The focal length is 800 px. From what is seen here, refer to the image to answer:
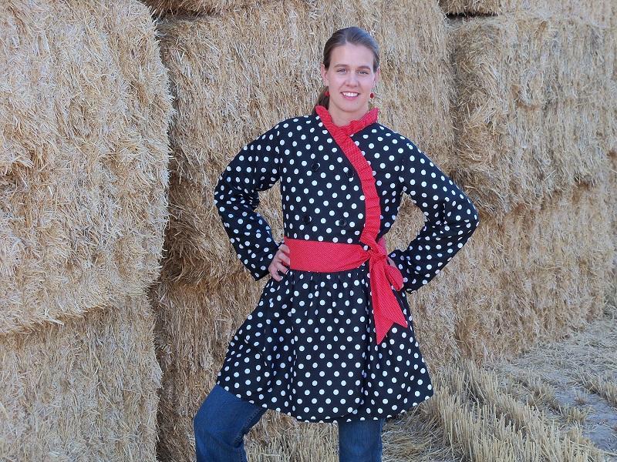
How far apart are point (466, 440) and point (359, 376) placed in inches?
49.7

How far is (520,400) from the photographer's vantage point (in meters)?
3.80

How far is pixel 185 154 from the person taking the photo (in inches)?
115

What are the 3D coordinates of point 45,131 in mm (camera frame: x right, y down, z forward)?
(-714, -272, 2176)

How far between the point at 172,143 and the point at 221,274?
0.53m

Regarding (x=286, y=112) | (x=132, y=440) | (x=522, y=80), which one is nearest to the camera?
(x=132, y=440)

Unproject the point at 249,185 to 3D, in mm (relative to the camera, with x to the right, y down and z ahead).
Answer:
(-187, -145, 2533)

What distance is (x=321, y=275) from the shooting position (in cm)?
235

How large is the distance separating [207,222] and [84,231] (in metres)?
0.66

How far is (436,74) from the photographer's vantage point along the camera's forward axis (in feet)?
12.9

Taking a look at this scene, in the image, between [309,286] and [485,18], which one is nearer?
[309,286]

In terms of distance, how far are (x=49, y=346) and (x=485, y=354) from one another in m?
2.66

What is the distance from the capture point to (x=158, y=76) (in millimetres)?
2605

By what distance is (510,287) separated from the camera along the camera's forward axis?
179 inches

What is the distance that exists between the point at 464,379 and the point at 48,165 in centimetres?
254

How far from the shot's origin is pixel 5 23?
2.11 meters

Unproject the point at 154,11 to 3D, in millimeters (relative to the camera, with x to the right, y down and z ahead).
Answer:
(-560, -799, 2912)

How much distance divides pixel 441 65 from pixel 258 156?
5.86 feet

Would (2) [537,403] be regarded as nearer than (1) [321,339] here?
No

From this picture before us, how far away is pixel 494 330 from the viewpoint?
174 inches

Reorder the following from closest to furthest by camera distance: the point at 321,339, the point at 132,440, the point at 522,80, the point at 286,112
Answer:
the point at 321,339
the point at 132,440
the point at 286,112
the point at 522,80

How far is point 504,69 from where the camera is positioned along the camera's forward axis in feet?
13.6

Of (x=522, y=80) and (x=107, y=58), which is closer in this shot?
(x=107, y=58)
